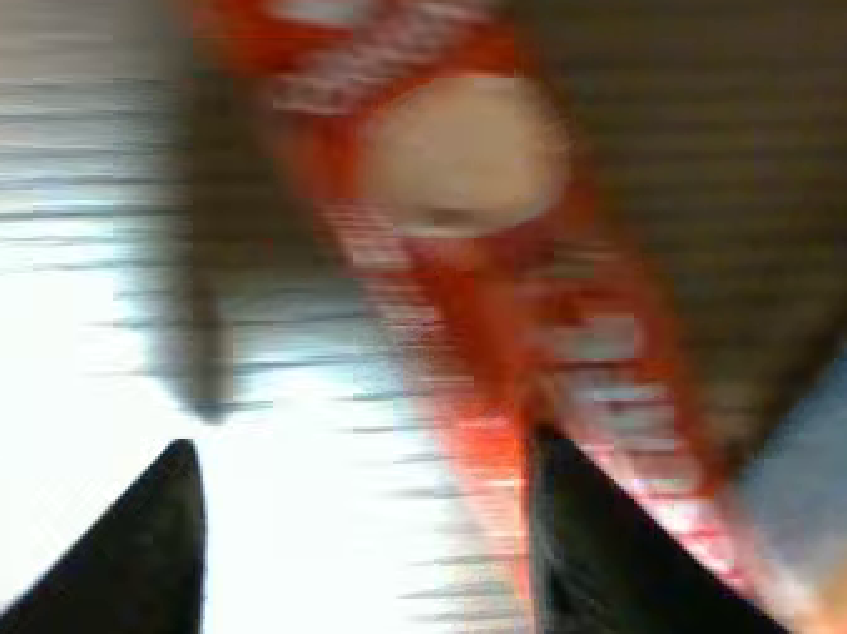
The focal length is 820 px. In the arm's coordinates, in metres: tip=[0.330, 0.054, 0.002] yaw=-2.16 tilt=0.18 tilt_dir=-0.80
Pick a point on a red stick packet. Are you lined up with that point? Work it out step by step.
Red stick packet: at (404, 131)
Spot straight below the gripper: (341, 437)
Error right in the image ≈ 0.006 m
Error up in the image ≈ 0.044 m
Image right, in the arm's axes = (cos(yaw), sin(yaw)) = (cos(-2.16), sin(-2.16)) = (-0.556, -0.831)
Image up, in the arm's axes = (-sin(yaw), cos(yaw)) = (0.831, -0.556)
Move = error right * image right + error up * image up = 0.006 * (-0.556, -0.831) + 0.044 * (0.831, -0.556) = (0.033, -0.029) m
New position = tip + move = (0.330, 0.054) + (0.033, -0.029) = (0.363, 0.025) m
Distance to move = sqrt(0.033^2 + (-0.029)^2) = 0.044 m
Lined up (within 0.02 m)? 0.044 >= 0.02, so no
